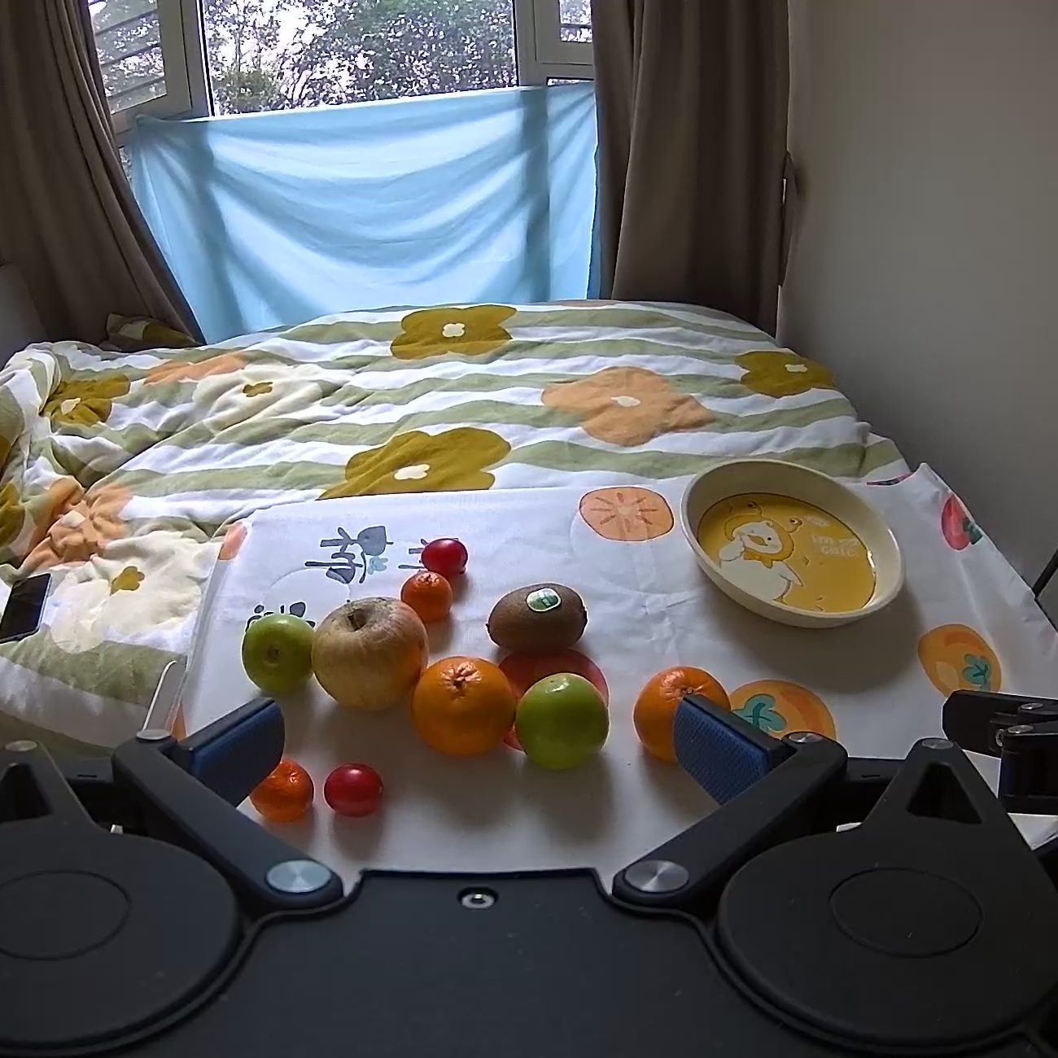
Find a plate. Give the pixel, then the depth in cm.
<792, 554>, 45.3 centimeters

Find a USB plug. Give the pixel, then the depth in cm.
Not visible.

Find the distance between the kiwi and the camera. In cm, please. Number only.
38.5

